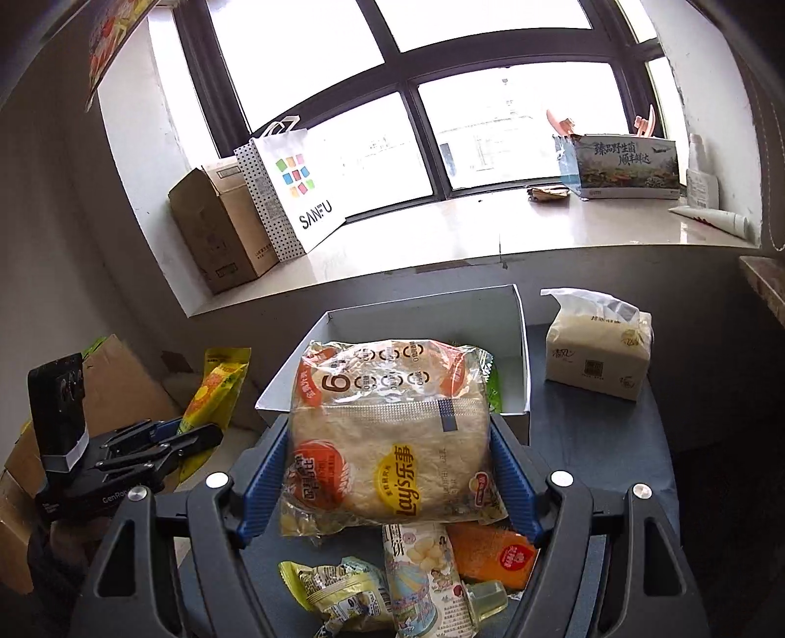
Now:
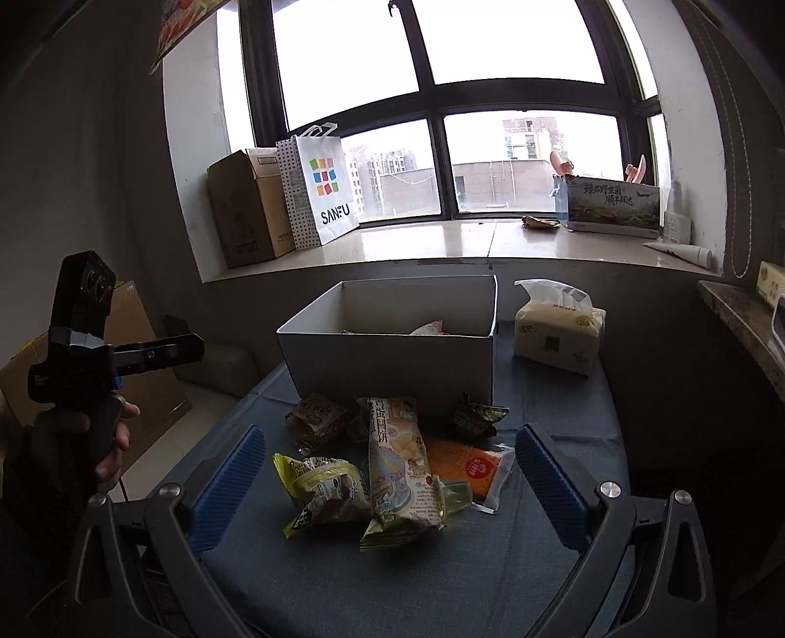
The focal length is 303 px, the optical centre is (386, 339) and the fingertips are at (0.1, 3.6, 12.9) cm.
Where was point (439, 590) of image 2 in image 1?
out of view
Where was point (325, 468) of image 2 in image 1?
[337, 587]
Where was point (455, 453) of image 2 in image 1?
[487, 541]
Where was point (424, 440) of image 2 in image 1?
[449, 535]
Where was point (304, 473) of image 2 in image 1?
[316, 592]
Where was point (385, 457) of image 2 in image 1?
[404, 575]
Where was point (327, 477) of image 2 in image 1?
[341, 598]
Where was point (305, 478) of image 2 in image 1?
[317, 597]
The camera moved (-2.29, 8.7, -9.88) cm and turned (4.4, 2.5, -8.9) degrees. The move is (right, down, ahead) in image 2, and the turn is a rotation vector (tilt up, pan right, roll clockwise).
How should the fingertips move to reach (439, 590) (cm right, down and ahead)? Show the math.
Same point in image 1: out of view, so can't triangulate
Estimated depth ≈ 18.6 cm
Right of the camera ≈ 4.4 cm
Down from the camera ≈ 21.1 cm
Offset = (right, down, depth) - fingertips = (4.4, 21.1, 18.6) - (0.1, 3.6, 12.9) = (4.3, 17.5, 5.7) cm
If I closed now, would that point be between the fingertips? no
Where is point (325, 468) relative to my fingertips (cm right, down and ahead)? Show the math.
Same point in image 1: (337, 587)
Lens distortion: too large to triangulate
Estimated depth ≈ 26.7 cm
Right of the camera ≈ -5.9 cm
Down from the camera ≈ 12.4 cm
Offset = (right, down, depth) - fingertips = (-5.9, 12.4, 26.7) - (0.1, 3.6, 12.9) = (-6.0, 8.8, 13.8) cm
If I closed now, would that point be between the fingertips? no
